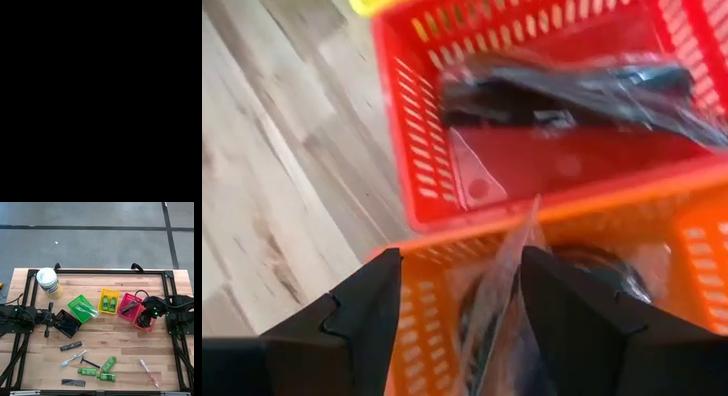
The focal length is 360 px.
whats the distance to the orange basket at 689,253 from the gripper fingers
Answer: Distance from the fingertips to the orange basket at 689,253: 12.1 cm.
